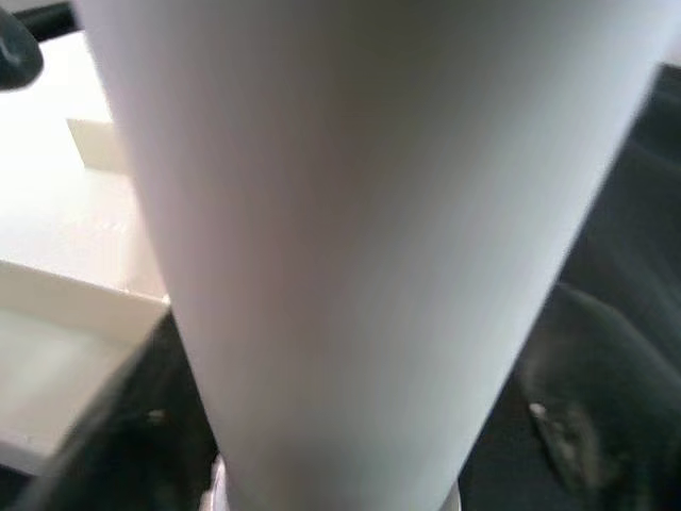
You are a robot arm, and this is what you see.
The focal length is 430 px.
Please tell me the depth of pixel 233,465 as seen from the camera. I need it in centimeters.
6.5 centimeters

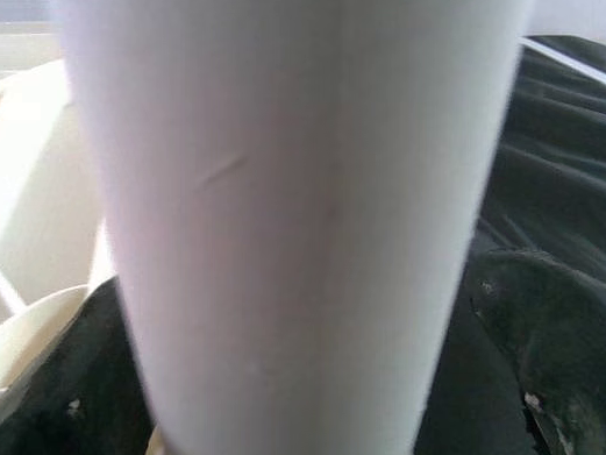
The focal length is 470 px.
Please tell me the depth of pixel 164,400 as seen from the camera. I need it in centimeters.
6.6 centimeters

